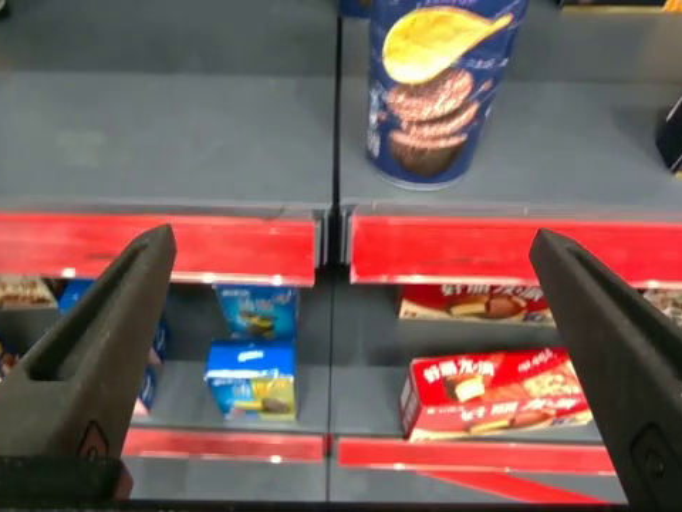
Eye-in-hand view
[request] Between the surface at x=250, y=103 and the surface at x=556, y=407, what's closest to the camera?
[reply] The surface at x=250, y=103
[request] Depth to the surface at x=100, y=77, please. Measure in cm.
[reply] 35.6 cm
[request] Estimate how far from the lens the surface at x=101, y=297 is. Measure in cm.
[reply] 9.3 cm
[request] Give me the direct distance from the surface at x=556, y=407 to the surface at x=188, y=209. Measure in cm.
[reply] 48.2 cm
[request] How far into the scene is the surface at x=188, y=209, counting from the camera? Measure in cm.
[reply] 28.2 cm
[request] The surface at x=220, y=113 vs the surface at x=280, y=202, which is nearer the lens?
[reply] The surface at x=280, y=202
